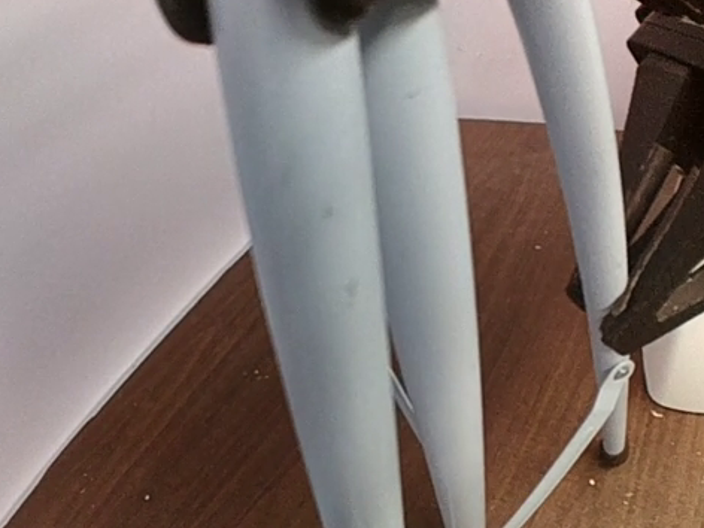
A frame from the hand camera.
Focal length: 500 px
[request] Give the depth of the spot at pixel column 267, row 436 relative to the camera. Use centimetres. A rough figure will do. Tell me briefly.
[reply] Approximately 37 centimetres.
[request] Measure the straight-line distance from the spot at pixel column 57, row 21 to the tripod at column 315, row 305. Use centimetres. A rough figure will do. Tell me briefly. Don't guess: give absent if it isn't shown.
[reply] Close to 49 centimetres.
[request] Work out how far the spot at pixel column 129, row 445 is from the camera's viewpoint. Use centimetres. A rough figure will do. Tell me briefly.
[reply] Looks like 40 centimetres.
